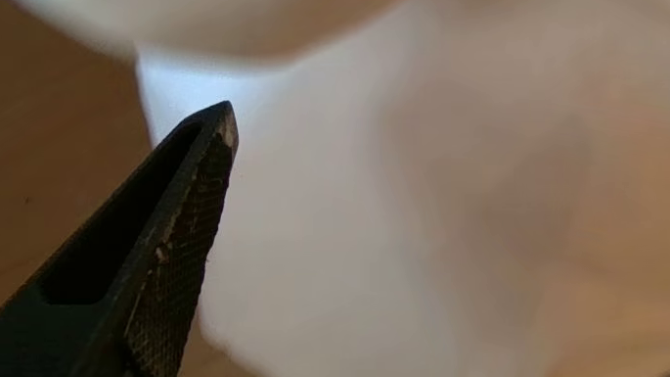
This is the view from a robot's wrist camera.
1. What is the distance between the camera and pixel (33, 156)?
1) 800 millimeters 2) 1696 millimeters
1)
2. What is the distance between the camera and pixel (8, 50)?
1) 834 millimeters 2) 252 millimeters 3) 458 millimeters 4) 1517 millimeters
1)
3. What is the distance between the camera and pixel (39, 136)?
1) 804 millimeters 2) 287 millimeters 3) 480 millimeters
1)
4. What is the distance between the camera and pixel (28, 114)?
1) 812 millimeters 2) 236 millimeters 3) 1508 millimeters 4) 437 millimeters
1)
5. What is the distance between the camera and pixel (64, 138)?
1) 798 millimeters 2) 486 millimeters 3) 1311 millimeters
1)
6. What is the distance between the camera and pixel (7, 254)?
1) 1535 millimeters 2) 781 millimeters 3) 557 millimeters 4) 1095 millimeters
2)
